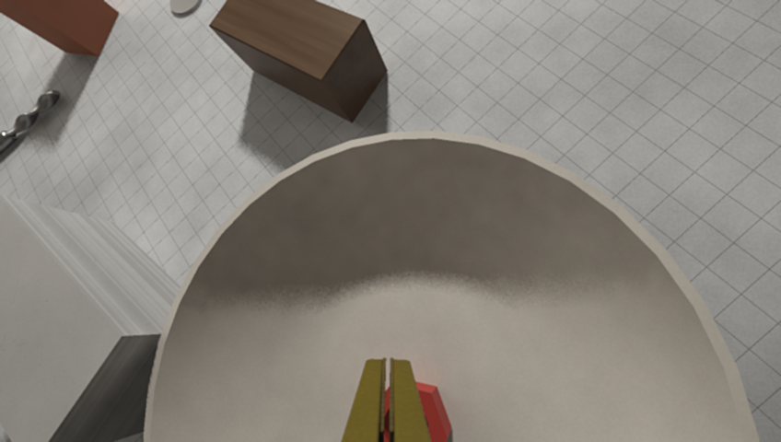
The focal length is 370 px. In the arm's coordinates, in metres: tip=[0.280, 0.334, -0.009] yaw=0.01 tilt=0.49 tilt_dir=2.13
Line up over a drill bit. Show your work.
Drill bit: pixel (28, 119)
Spot straight below the gripper: (420, 350)
Gap right in the picture ~ -0.271 m
Gap up in the picture ~ 0.138 m
Picture right, in the arm's axes = (cos(yaw), sin(yaw)) = (cos(0.01), sin(0.01)) = (1.000, 0.010)
Picture up, in the arm's axes = (-sin(yaw), cos(yaw)) = (-0.010, 1.000)
Move = gap right * picture right + gap up * picture up = -0.271 * (1.000, 0.010) + 0.138 * (-0.010, 1.000) = (-0.272, 0.135) m
New position = tip + move = (0.280, 0.334) + (-0.272, 0.135) = (0.008, 0.469) m
Distance to move = sqrt((-0.272)**2 + 0.135**2) = 0.304 m
Lined up before the move (within 0.02 m)? 0.304 >= 0.02, so no
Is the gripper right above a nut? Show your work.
Nut: pixel (431, 411)
Spot straight below the gripper: (420, 350)
Gap right in the picture ~ 0.007 m
Gap up in the picture ~ -0.019 m
Picture right, in the arm's axes = (cos(yaw), sin(yaw)) = (cos(0.01), sin(0.01)) = (1.000, 0.010)
Picture up, in the arm's axes = (-sin(yaw), cos(yaw)) = (-0.010, 1.000)
Move = gap right * picture right + gap up * picture up = 0.007 * (1.000, 0.010) + (-0.019) * (-0.010, 1.000) = (0.007, -0.019) m
New position = tip + move = (0.280, 0.334) + (0.007, -0.019) = (0.287, 0.315) m
Distance to move = sqrt(0.007**2 + (-0.019)**2) = 0.02025 m
Lined up (within 0.02 m)? 0.02025 >= 0.02, so no
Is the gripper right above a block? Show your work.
Block: pixel (75, 325)
Spot straight below the gripper: (420, 350)
Gap right in the picture ~ -0.117 m
Gap up in the picture ~ 0.007 m
Picture right, in the arm's axes = (cos(yaw), sin(yaw)) = (cos(0.01), sin(0.01)) = (1.000, 0.010)
Picture up, in the arm's axes = (-sin(yaw), cos(yaw)) = (-0.010, 1.000)
Move = gap right * picture right + gap up * picture up = -0.117 * (1.000, 0.010) + 0.007 * (-0.010, 1.000) = (-0.117, 0.006) m
New position = tip + move = (0.280, 0.334) + (-0.117, 0.006) = (0.163, 0.340) m
Distance to move = sqrt((-0.117)**2 + 0.006**2) = 0.117 m
Lined up (within 0.02 m)? 0.117 >= 0.02, so no
